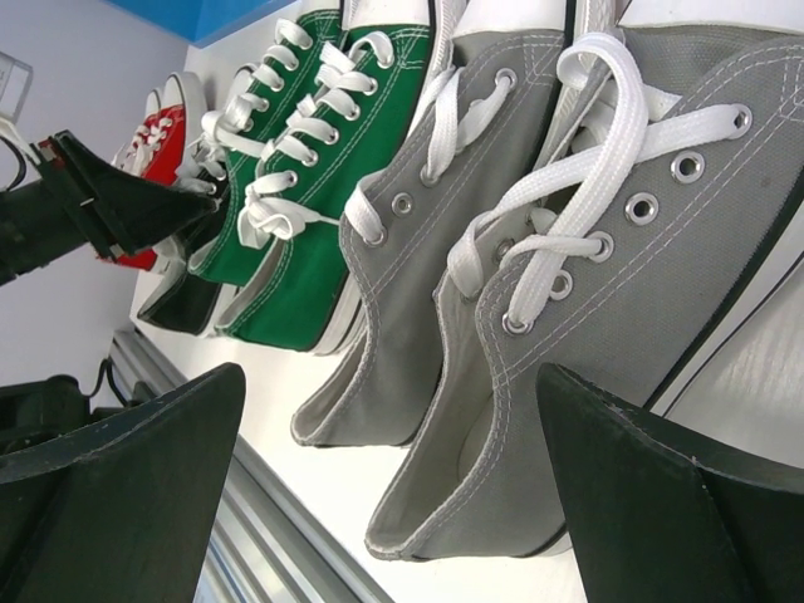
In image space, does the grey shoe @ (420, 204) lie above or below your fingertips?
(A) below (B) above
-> B
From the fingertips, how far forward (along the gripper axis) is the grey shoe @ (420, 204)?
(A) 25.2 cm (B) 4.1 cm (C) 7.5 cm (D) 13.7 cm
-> C
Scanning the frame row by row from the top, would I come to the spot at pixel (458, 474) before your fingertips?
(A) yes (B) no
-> B
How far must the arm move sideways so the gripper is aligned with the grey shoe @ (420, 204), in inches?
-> Right 0.4 in
